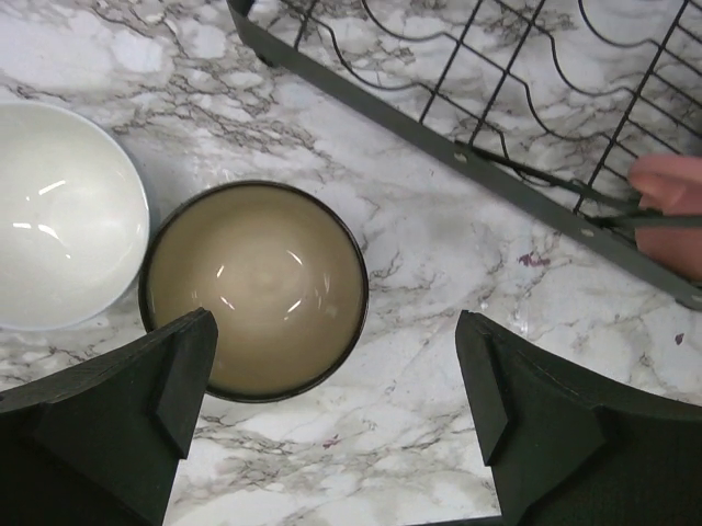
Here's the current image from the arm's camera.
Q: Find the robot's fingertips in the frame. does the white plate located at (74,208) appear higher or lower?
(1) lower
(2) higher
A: 2
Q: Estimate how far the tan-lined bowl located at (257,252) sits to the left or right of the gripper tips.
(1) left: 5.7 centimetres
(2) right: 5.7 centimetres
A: 1
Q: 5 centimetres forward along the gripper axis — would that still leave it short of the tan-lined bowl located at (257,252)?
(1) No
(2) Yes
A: 2
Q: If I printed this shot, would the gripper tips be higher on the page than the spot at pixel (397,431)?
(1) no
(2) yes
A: 2
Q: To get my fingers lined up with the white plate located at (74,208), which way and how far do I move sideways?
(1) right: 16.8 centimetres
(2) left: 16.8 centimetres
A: 2
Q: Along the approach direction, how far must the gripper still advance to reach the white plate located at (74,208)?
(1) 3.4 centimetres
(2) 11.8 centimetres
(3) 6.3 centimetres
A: 2
